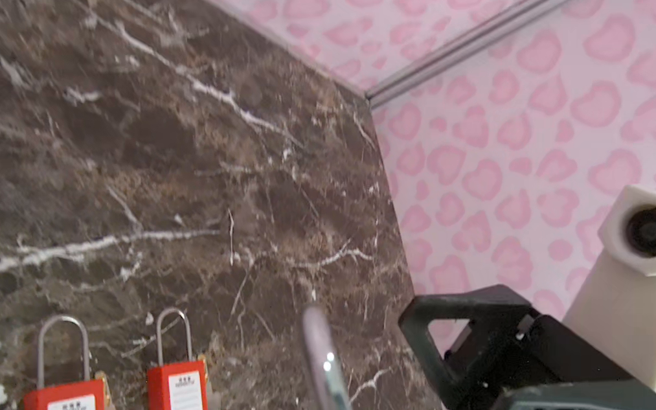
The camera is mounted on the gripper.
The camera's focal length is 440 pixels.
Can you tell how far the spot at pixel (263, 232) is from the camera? I'd estimate 48.8 cm.
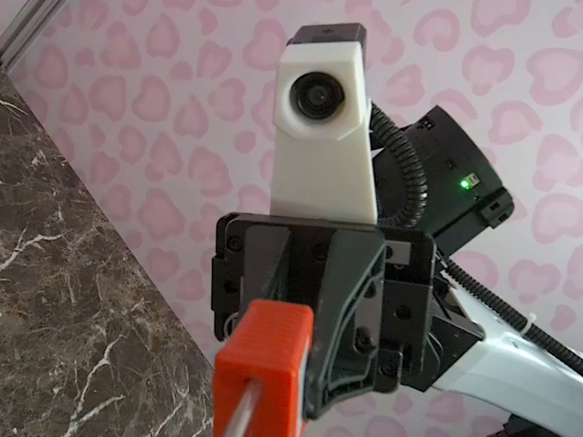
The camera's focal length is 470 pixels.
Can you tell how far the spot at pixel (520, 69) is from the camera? I'd estimate 71.2 cm.
